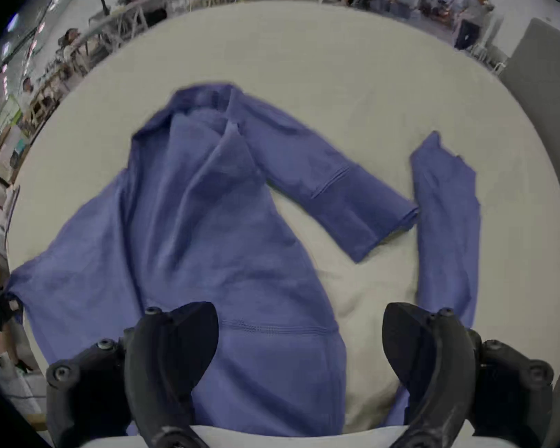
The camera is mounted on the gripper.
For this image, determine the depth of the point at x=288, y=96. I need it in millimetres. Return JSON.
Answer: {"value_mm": 191}
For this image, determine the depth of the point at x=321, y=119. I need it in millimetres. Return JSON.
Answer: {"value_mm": 183}
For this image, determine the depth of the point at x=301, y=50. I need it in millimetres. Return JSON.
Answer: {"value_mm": 239}
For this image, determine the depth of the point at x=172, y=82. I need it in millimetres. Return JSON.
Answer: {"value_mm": 226}
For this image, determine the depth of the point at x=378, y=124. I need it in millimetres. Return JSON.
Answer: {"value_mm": 180}
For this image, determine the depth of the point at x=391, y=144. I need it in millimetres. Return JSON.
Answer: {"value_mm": 174}
